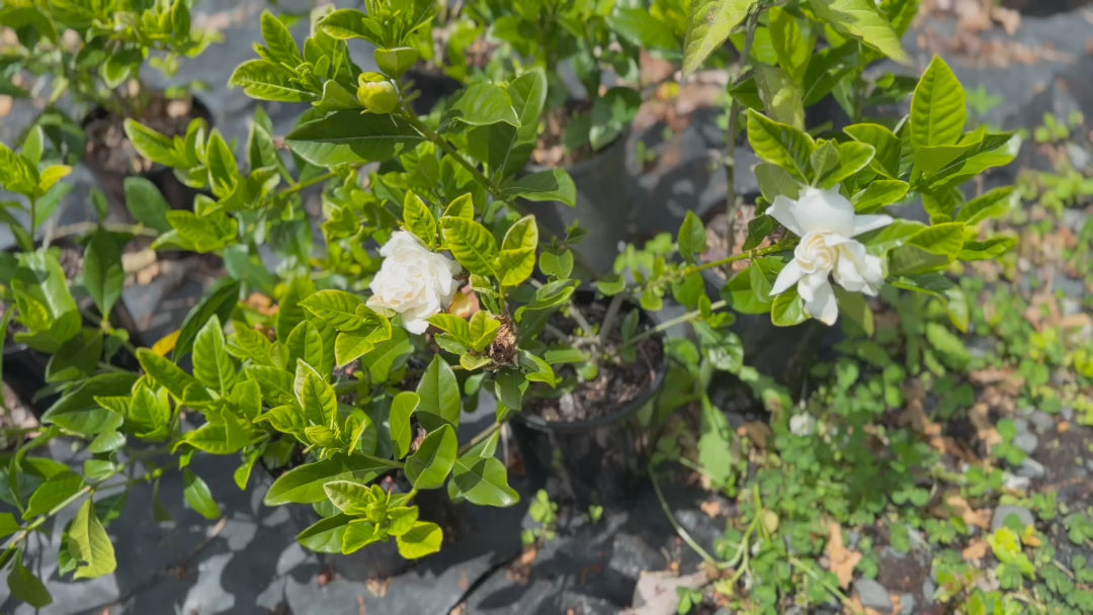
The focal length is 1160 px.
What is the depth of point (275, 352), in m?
0.81
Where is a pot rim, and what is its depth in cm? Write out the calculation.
Pixel: (613, 415)
Opposite edges: (535, 431), (667, 352)
Apparent size = √((667 − 535)² + (431 − 352)²) = 154 px
Actual size ≈ 12.5 cm
Depth = focal length × actual size / apparent size = 1160 × 12.5 / 154 = 94.2 cm
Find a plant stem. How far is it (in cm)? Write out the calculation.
Pixel: (679, 527)
Opposite edges: (650, 465), (715, 567)
Apparent size = √((715 − 650)² + (567 − 465)²) = 121 px
Actual size ≈ 10.8 cm
Depth = focal length × actual size / apparent size = 1160 × 10.8 / 121 = 103.5 cm
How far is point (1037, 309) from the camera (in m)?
1.20
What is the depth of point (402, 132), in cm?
78.3
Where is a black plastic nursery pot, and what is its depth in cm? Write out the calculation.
Pixel: (590, 440)
Opposite edges: (542, 484), (663, 338)
Apparent size = √((663 − 542)² + (484 − 338)²) = 190 px
Actual size ≈ 16.6 cm
Depth = focal length × actual size / apparent size = 1160 × 16.6 / 190 = 101.3 cm
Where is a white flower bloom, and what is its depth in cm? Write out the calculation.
Pixel: (827, 249)
Opposite edges: (814, 188), (834, 323)
Apparent size = √((834 − 814)² + (323 − 188)²) = 136 px
Actual size ≈ 8.2 cm
Depth = focal length × actual size / apparent size = 1160 × 8.2 / 136 = 69.9 cm
